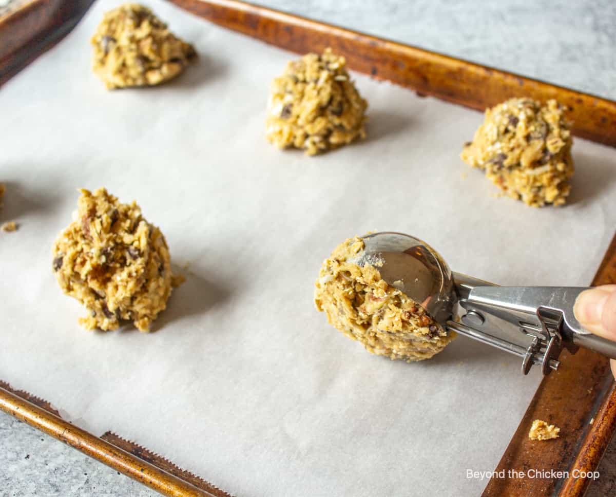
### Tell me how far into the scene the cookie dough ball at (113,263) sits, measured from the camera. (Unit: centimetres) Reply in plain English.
Measured from the camera, the cookie dough ball at (113,263) is 38.7 centimetres away.

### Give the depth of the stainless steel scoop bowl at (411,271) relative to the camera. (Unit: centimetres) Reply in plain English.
The camera sees the stainless steel scoop bowl at (411,271) at a depth of 36.2 centimetres.

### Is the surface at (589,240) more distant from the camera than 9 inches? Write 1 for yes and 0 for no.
1

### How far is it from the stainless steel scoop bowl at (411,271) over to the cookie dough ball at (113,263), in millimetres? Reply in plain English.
The straight-line distance between the stainless steel scoop bowl at (411,271) and the cookie dough ball at (113,263) is 118 millimetres.

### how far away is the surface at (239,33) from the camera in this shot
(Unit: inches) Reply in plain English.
The surface at (239,33) has a depth from the camera of 19.9 inches.

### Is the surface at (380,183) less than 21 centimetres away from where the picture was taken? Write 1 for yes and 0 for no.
0

